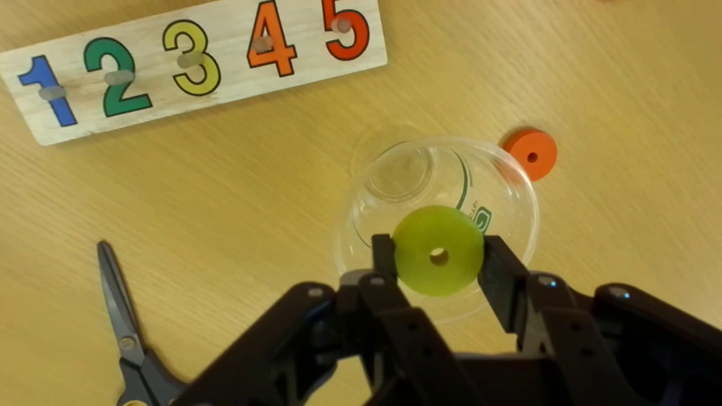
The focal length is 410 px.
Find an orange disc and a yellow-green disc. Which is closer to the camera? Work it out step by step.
Orange disc: at (542, 155), depth ≈ 28.6 cm
Yellow-green disc: at (417, 247), depth ≈ 16.6 cm
Comparison: 16.6 < 28.6
Answer: yellow-green disc
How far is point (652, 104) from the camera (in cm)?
29.0
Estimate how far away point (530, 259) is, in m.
0.33
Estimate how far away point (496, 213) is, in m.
0.31
